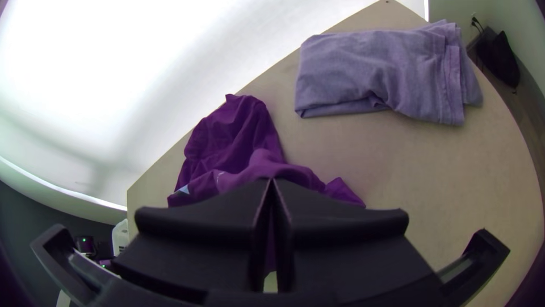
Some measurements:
The range from the camera to the point at (214, 69) is 449 mm.
The straight-line distance between the point at (208, 53) and the point at (214, 69) is 48 mm.
Looking at the point at (208, 53) and the point at (161, 11), the one further back is the point at (208, 53).
The estimated depth of the point at (142, 195) from the camera is 587 mm.
The point at (329, 47) lies at roughly 299 mm from the camera.
